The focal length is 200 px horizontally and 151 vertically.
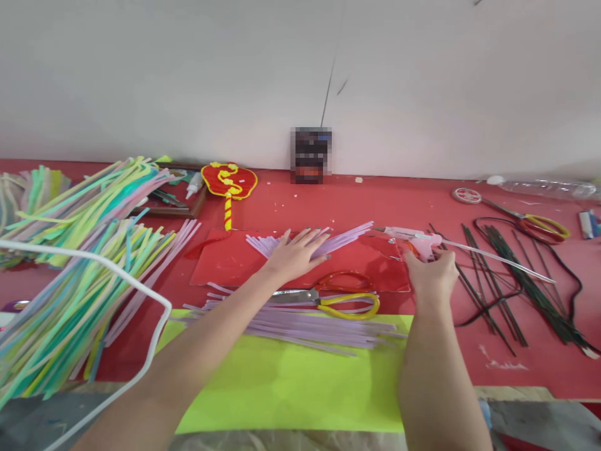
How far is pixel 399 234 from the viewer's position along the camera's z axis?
0.383 m

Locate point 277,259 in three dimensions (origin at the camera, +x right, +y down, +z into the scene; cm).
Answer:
(-4.0, 7.8, 33.4)

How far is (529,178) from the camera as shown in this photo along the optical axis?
0.561m

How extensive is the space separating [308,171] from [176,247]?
39.8 centimetres

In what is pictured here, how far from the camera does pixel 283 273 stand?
0.317 m

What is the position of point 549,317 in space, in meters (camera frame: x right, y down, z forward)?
(0.448, 0.219, 0.360)

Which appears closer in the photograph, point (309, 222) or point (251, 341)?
point (251, 341)

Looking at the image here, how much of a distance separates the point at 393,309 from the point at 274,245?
0.262 m

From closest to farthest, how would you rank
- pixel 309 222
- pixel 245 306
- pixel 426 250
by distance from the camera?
pixel 245 306, pixel 426 250, pixel 309 222

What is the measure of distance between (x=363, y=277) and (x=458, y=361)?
176 millimetres

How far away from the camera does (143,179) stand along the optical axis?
419 millimetres

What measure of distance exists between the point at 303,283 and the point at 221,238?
204 millimetres

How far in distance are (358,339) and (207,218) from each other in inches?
16.53

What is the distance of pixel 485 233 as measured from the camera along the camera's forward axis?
1.558ft

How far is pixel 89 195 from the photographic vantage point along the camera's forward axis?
384 mm

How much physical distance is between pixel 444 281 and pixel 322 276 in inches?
7.35

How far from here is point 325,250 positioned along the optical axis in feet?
1.273

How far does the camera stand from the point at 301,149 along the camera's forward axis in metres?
0.460

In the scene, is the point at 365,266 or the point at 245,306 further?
the point at 365,266

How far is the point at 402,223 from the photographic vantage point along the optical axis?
18.70 inches

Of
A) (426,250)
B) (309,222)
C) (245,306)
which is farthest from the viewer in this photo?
(309,222)

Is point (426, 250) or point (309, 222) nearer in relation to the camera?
point (426, 250)

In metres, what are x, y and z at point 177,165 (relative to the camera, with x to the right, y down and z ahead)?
(-0.341, -0.219, 0.540)
